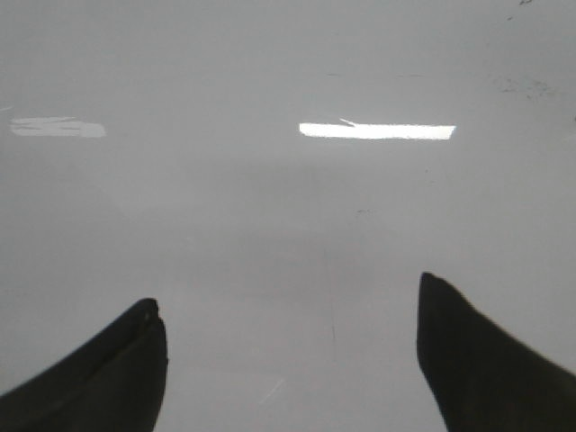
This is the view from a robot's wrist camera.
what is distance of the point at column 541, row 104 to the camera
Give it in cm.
30.2 centimetres
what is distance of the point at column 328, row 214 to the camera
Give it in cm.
33.4 centimetres
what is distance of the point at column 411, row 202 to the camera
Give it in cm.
32.4 centimetres
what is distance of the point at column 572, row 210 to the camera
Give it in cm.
30.9 centimetres
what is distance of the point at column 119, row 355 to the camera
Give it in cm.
8.7 centimetres
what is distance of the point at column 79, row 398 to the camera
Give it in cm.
7.2 centimetres
